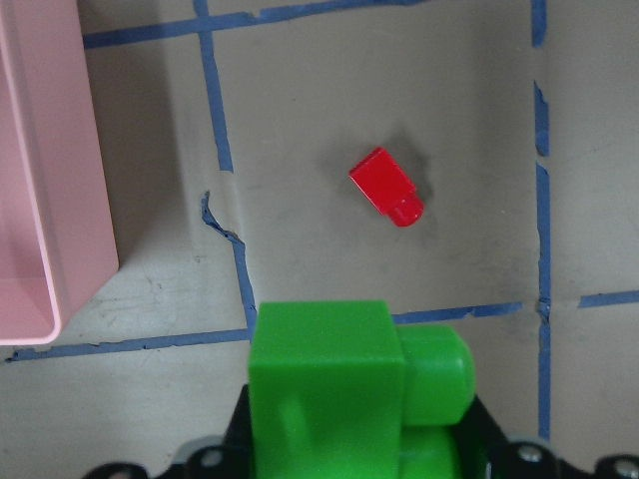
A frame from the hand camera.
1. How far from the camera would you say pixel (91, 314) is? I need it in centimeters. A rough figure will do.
39 centimeters, roughly.
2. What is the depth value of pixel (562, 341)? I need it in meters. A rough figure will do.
Pixel (562, 341) sits about 0.38 meters away.
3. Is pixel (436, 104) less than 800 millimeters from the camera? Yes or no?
Yes
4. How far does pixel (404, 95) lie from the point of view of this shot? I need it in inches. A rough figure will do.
13 inches, roughly.
